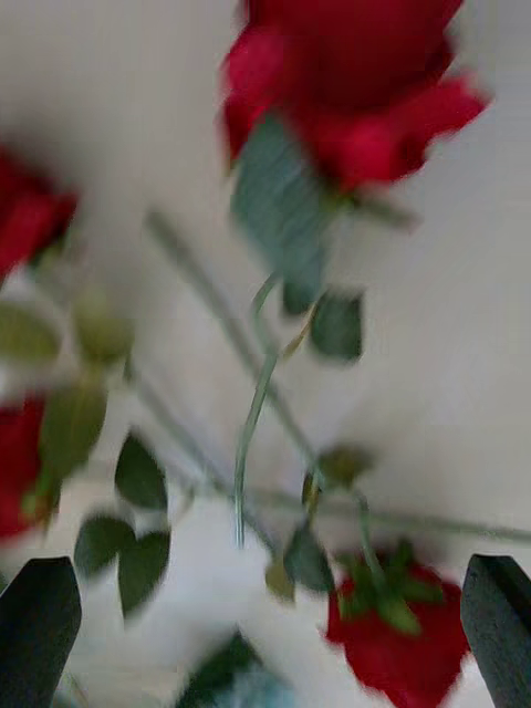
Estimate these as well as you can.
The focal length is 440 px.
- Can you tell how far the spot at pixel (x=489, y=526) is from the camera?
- About 263 millimetres.
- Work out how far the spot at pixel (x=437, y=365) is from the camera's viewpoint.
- About 222 millimetres.
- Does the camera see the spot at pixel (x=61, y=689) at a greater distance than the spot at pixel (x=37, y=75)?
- Yes.
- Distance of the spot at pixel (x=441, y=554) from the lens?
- About 281 millimetres.
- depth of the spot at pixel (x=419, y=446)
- About 247 millimetres.
